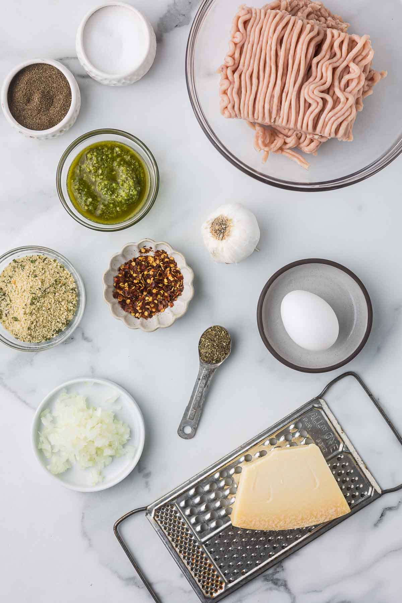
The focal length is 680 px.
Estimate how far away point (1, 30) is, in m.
0.582
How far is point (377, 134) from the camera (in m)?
0.508
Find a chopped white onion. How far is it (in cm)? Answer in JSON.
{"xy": [82, 435], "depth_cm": 57.5}
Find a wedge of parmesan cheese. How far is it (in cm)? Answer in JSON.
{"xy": [288, 491], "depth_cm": 56.2}
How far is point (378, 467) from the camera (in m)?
0.585
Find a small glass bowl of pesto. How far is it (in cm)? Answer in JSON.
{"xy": [108, 180], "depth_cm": 55.8}
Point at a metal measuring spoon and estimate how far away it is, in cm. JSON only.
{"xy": [199, 395], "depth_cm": 58.5}
